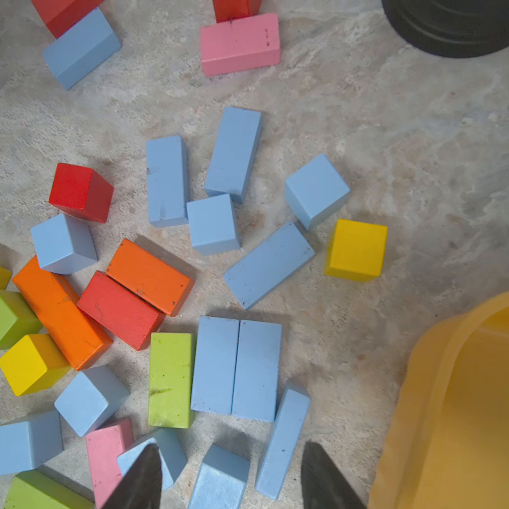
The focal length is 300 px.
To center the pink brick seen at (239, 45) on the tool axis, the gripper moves 0.4 centimeters to the right and 13.7 centimeters up.
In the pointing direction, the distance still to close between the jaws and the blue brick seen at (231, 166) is 17.3 centimeters.
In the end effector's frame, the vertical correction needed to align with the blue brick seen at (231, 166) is 6.0 centimeters up.
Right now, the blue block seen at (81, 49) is 31.6 centimeters from the gripper tips.
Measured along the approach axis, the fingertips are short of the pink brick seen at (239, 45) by 22.2 centimeters.
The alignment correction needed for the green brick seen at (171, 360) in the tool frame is 4.5 centimeters to the left and 5.4 centimeters down.
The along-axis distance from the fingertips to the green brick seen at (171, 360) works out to 10.5 centimeters.
